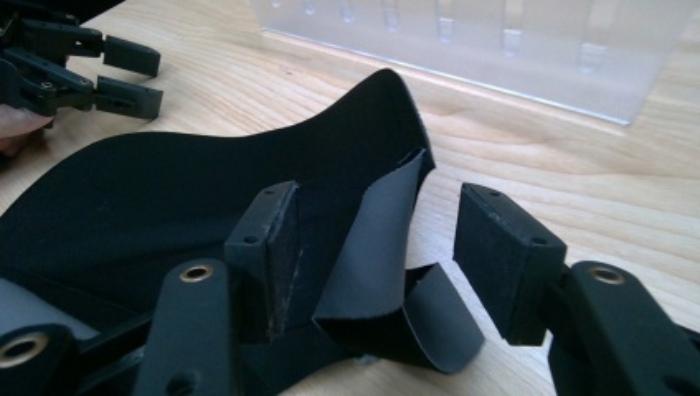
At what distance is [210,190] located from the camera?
0.212 metres

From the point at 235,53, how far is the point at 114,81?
4.07 inches

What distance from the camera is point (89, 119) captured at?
29.2 cm

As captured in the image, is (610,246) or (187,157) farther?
(187,157)

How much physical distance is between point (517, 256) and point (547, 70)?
0.532ft

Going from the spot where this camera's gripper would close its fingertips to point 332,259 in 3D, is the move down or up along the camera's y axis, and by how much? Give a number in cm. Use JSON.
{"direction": "down", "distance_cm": 2.3}

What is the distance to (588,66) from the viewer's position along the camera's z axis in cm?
18.0

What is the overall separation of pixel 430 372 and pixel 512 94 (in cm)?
16.6

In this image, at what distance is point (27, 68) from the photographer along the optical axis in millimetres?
213

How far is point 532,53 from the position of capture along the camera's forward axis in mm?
193

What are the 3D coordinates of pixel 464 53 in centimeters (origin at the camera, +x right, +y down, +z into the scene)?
(7.1, -8.8, 21.9)

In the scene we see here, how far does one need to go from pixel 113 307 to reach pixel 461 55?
24.0 centimetres

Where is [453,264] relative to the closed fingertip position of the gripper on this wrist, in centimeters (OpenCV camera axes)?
(3.7, 2.3, 4.8)

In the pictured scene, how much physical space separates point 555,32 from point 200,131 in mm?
226

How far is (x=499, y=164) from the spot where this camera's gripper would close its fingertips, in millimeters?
105

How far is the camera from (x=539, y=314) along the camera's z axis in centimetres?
7.6

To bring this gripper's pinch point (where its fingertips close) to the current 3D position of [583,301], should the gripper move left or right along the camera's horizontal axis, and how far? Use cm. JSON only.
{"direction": "right", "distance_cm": 3.2}

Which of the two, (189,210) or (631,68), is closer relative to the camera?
(631,68)

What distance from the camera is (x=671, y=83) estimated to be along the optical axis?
19.7 cm

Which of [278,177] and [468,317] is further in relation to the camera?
[278,177]

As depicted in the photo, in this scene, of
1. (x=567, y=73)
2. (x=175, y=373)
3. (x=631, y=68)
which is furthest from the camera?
(x=567, y=73)

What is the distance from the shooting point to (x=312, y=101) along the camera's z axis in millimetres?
251

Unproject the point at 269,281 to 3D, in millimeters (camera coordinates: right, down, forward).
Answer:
(-17, 17, 75)

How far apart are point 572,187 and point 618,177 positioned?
0.86 inches

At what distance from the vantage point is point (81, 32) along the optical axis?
259mm

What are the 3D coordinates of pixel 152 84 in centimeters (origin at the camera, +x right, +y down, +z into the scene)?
(-17.0, -9.8, 30.9)

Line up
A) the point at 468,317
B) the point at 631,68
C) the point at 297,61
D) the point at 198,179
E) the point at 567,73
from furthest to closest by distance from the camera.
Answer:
1. the point at 297,61
2. the point at 198,179
3. the point at 567,73
4. the point at 631,68
5. the point at 468,317
